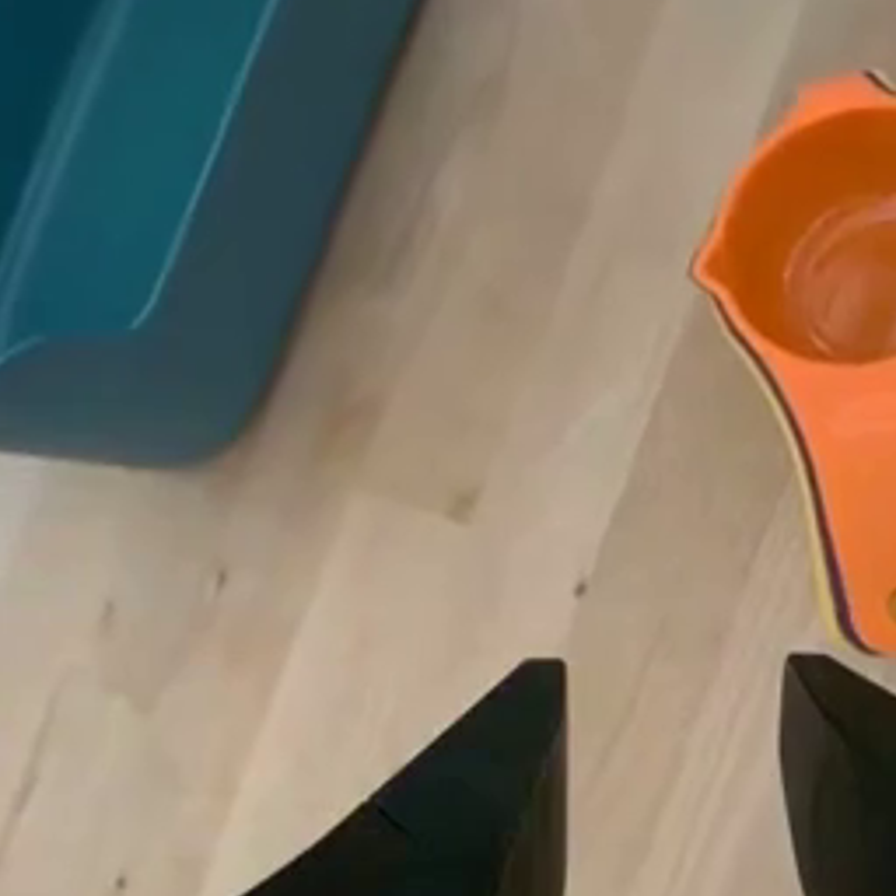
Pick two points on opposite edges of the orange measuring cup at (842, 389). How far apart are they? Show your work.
Real size ≈ 11.6 cm
Endpoints: (819, 556), (885, 88)
Size in pixels = √((885 − 819)² + (556 − 88)²) = 473 px
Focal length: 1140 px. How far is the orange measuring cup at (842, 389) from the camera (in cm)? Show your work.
Distance from the camera = focal length × real size ÷ size in pixels = 1140 × 11.6 ÷ 473 = 28.0 cm
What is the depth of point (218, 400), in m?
0.38
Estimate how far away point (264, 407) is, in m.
0.41
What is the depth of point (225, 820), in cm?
38.0
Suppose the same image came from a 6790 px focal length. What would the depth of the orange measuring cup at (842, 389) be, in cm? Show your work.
Distance from the camera = focal length × real size ÷ size in pixels = 6790 × 11.6 ÷ 473 = 166.5 cm
